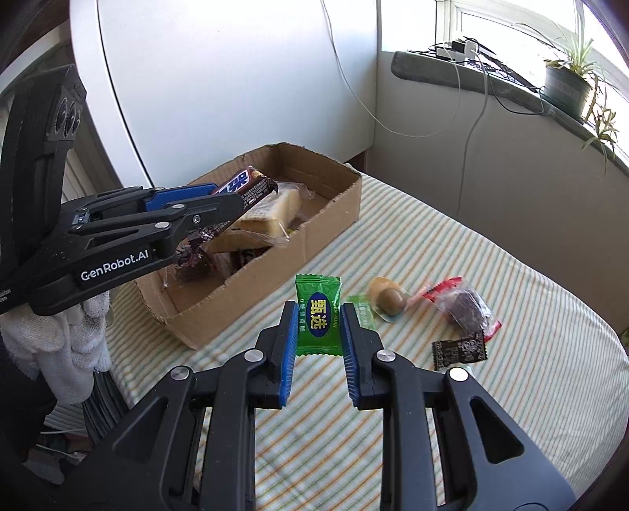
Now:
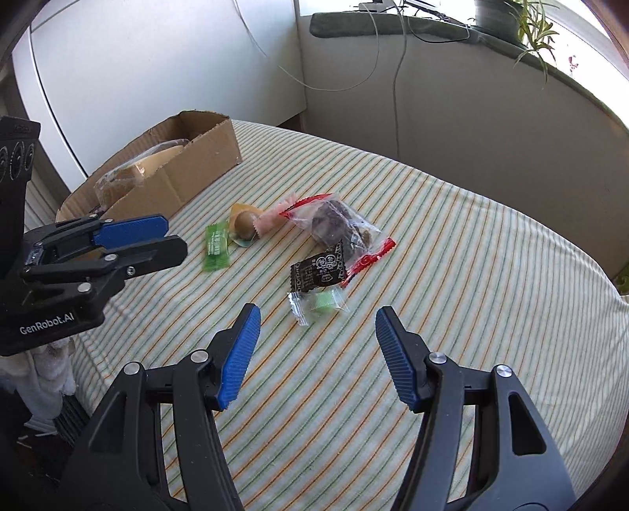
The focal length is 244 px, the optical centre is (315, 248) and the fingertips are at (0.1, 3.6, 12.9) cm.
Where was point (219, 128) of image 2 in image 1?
[354, 188]
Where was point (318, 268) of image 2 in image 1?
[463, 350]
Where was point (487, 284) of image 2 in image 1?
[549, 355]
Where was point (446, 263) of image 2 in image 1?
[528, 339]
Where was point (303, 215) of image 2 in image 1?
[443, 300]
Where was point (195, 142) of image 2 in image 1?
[336, 202]
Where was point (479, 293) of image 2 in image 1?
[544, 361]
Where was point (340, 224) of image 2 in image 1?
[476, 313]
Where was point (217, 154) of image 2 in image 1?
[346, 213]
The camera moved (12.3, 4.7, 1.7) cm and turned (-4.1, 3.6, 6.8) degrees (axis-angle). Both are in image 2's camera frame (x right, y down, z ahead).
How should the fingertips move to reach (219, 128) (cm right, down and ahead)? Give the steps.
Match in image 1: (354, 188)
Lens distortion: too large to triangulate
Depth ≈ 23.1 cm
Right of the camera ≈ -10.5 cm
Down from the camera ≈ -13.3 cm
Offset = (right, down, depth) − fingertips = (-10.5, -13.3, 23.1) − (0.1, 3.6, 12.9) = (-10.6, -16.9, 10.2) cm
Would closing now pinch that exact spot? no
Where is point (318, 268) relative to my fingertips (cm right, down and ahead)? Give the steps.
Match in image 1: (463, 350)
Lens distortion: too large to triangulate
Depth ≈ 16.2 cm
Right of the camera = (x − centre x) × depth / focal length = (318 − 315) × 16.2 / 244 = 0.2 cm
Down from the camera = (y − centre y) × depth / focal length = (268 − 248) × 16.2 / 244 = 1.3 cm
Offset = (right, down, depth) − fingertips = (0.2, 1.3, 16.2) − (0.1, 3.6, 12.9) = (0.1, -2.3, 3.3) cm
Would closing now pinch that exact spot? no
